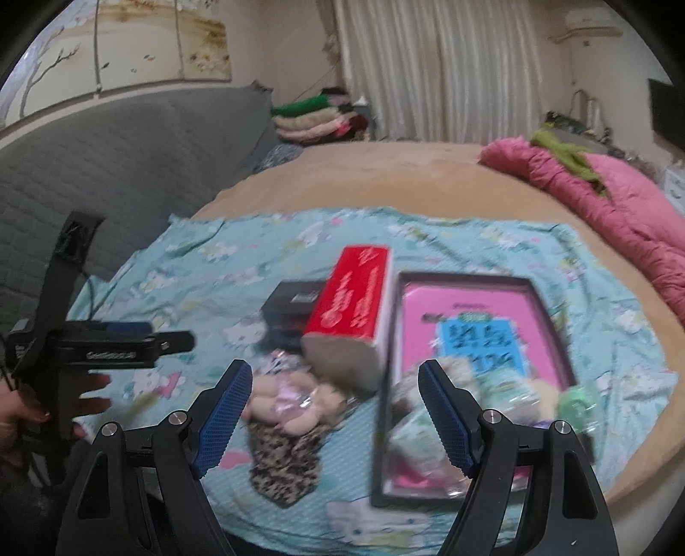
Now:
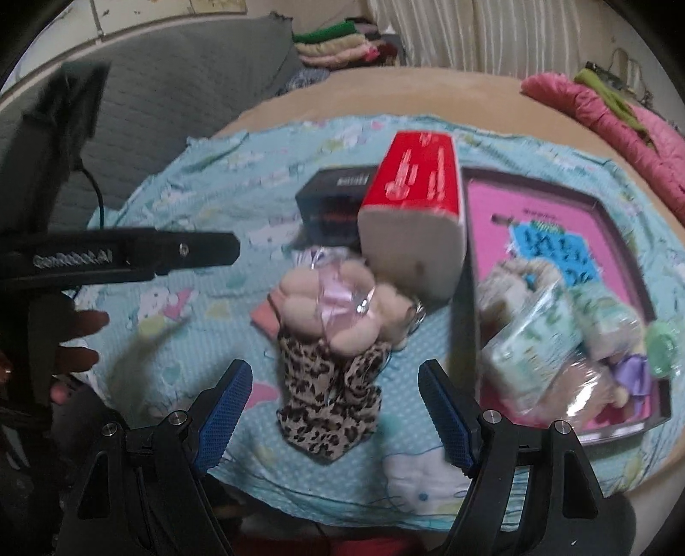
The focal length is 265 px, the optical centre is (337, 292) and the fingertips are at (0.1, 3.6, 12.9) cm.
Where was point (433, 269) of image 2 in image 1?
[361, 373]
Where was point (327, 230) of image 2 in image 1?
[287, 334]
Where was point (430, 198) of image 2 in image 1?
[353, 325]
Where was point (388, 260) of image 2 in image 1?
[328, 366]
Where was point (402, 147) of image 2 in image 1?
[344, 267]
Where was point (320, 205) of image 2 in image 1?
[279, 318]
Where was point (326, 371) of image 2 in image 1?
[281, 445]
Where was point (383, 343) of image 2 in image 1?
[323, 426]
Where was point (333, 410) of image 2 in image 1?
[288, 470]
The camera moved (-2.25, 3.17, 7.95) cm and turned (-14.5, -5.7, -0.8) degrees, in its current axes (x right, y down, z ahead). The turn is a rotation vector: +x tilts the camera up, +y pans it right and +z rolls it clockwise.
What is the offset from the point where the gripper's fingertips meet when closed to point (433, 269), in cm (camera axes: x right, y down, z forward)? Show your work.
Same point in image 1: (361, 373)
Lens distortion: too large to triangulate
Depth by eye ≈ 18.7 cm
Right of the camera ≈ 7.1 cm
Down from the camera ≈ -1.8 cm
From the fingertips = (right, down, depth) − fingertips = (7.1, -1.8, 18.7) − (0.1, 3.6, 12.9) = (7.0, -5.4, 5.8) cm
Between the fingers? no
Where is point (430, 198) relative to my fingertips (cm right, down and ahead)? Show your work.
Same point in image 1: (353, 325)
Lens distortion: too large to triangulate
Depth by eye ≈ 16.1 cm
Right of the camera ≈ 6.1 cm
Down from the camera ≈ -6.3 cm
From the fingertips = (right, down, depth) − fingertips = (6.1, -6.3, 16.1) − (0.1, 3.6, 12.9) = (6.0, -9.9, 3.2) cm
Between the fingers? no
